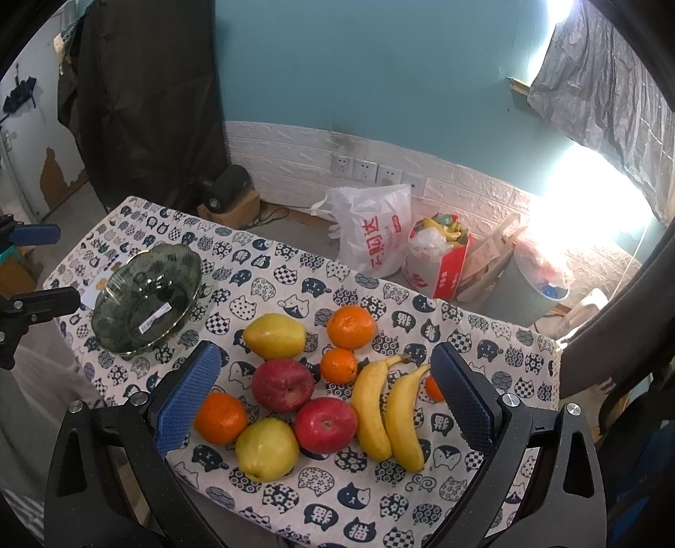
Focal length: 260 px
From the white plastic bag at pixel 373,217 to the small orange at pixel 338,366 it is 22.0 inches.
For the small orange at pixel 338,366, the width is 1.9 inches.
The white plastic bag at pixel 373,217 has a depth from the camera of 30.5 inches.
